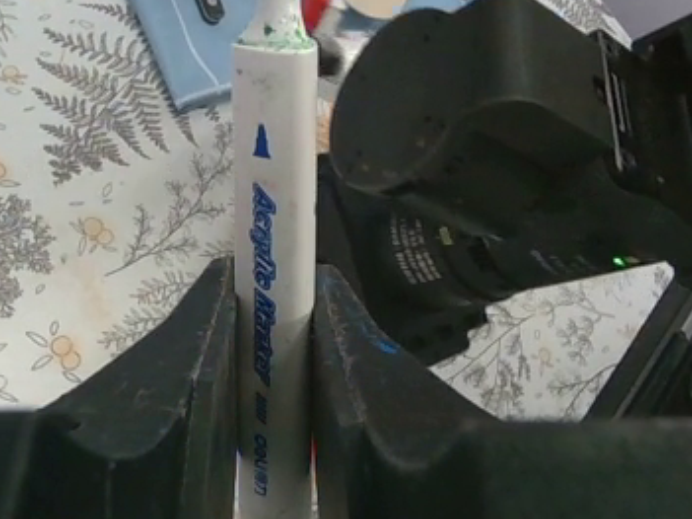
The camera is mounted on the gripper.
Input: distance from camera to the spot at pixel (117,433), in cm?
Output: About 7.1 cm
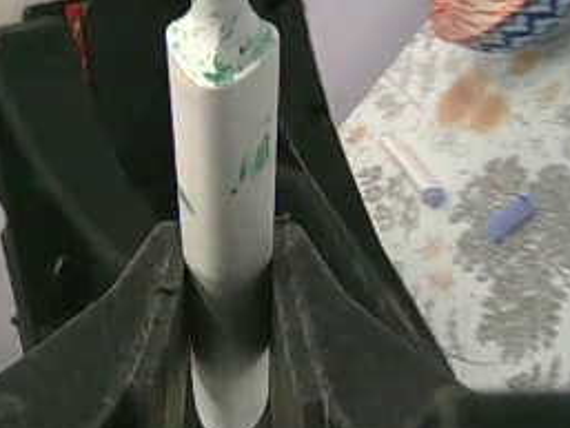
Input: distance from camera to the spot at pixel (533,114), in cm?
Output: About 53.1 cm
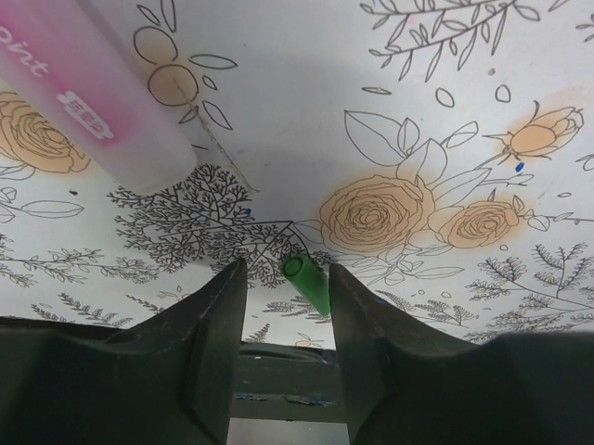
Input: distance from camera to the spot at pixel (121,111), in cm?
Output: About 8.3 cm
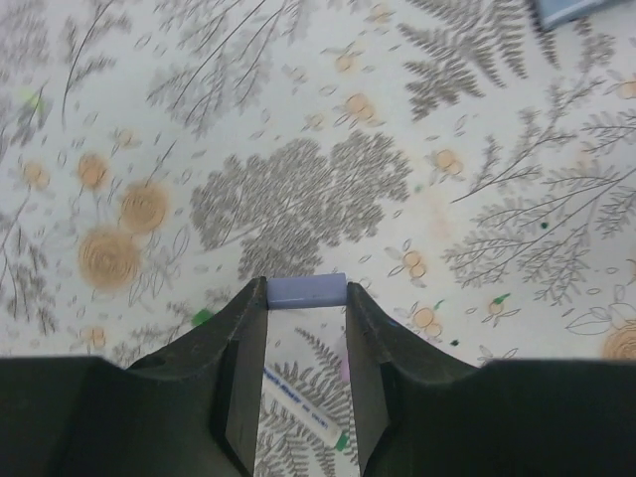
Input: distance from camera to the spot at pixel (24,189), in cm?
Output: About 24.1 cm
